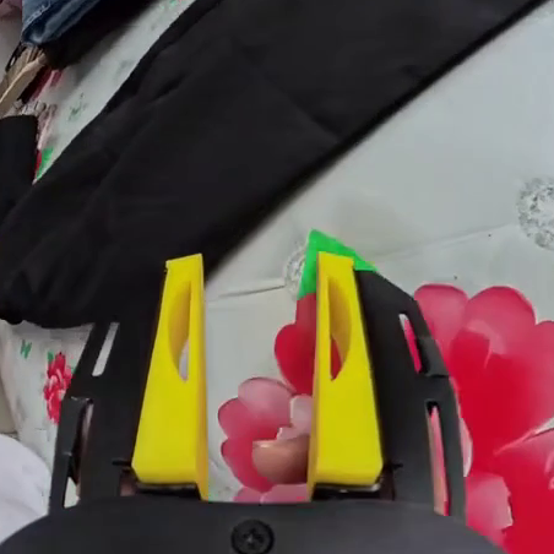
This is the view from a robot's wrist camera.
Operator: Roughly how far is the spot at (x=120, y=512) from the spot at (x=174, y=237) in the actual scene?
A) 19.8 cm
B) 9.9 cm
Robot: A
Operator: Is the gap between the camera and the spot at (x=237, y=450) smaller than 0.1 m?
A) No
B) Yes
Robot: A
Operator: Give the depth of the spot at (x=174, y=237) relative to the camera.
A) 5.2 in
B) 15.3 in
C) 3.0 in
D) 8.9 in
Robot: D
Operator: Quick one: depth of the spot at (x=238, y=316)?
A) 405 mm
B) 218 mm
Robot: B
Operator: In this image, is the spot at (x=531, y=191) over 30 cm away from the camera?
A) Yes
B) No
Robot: B
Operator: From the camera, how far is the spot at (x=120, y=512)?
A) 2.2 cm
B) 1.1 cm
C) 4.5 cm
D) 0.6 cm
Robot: C
